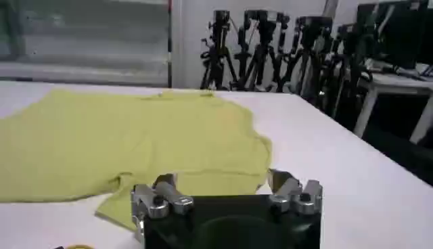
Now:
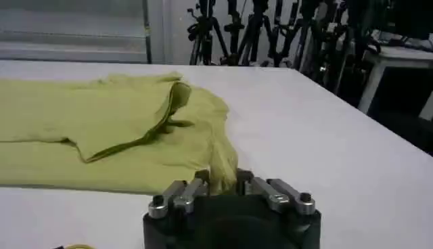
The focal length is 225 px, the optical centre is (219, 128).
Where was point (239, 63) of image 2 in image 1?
[246, 86]
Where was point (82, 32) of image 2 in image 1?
[106, 56]
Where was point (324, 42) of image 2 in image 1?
[322, 69]
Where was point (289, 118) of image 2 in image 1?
[292, 134]
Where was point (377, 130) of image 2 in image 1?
[359, 145]
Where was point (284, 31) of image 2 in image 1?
[287, 58]
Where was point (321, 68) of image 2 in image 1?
[320, 93]
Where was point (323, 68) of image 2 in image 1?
[322, 93]
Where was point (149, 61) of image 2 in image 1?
[170, 85]
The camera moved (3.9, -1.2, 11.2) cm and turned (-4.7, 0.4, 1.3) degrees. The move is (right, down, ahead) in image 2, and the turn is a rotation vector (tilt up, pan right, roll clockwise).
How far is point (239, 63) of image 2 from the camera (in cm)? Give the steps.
Same point in image 1: (246, 86)
Lens distortion: small
With the camera's turn undone = (246, 86) rotated by (4.7, -0.4, -1.3) degrees = (244, 66)
Shift in x = 244 − 239 = 5 px, too small to triangulate
Depth by eye ≈ 119.6 cm
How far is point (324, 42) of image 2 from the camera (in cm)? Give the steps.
Same point in image 1: (322, 69)
Lens distortion: small
With the camera's turn undone = (322, 69) rotated by (4.7, -0.4, -1.3) degrees = (321, 47)
Shift in y = 47 − 42 = 5 px, too small to triangulate
Depth by eye ≈ 112.5 cm
